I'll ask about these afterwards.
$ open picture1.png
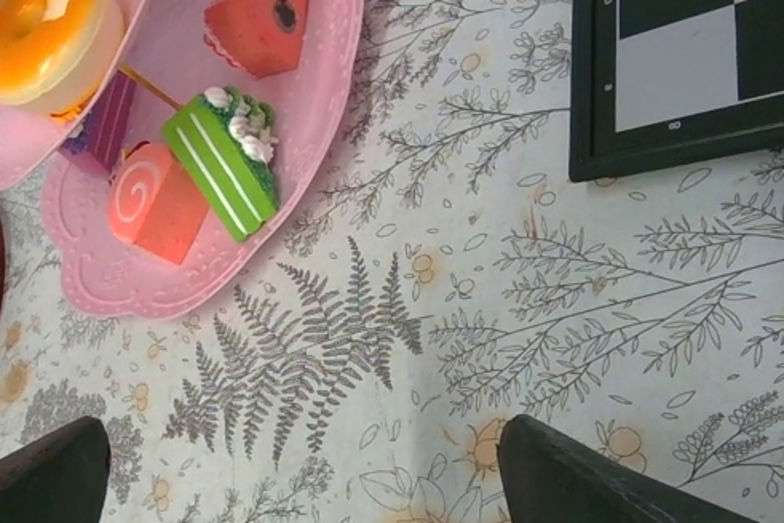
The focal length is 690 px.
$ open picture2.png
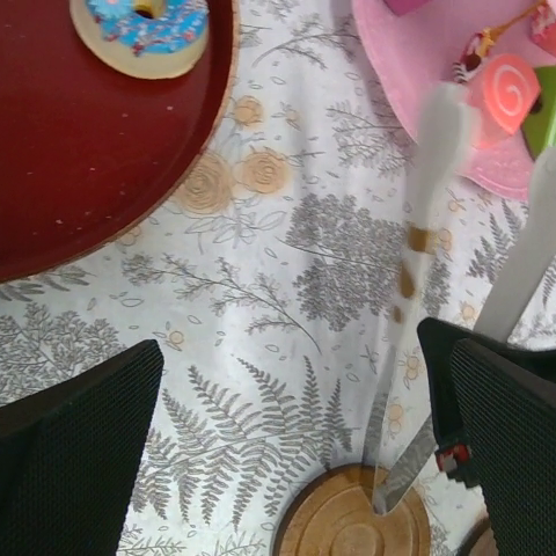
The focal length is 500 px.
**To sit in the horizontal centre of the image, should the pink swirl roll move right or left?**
Left.

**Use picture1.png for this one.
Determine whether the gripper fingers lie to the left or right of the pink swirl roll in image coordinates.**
Right.

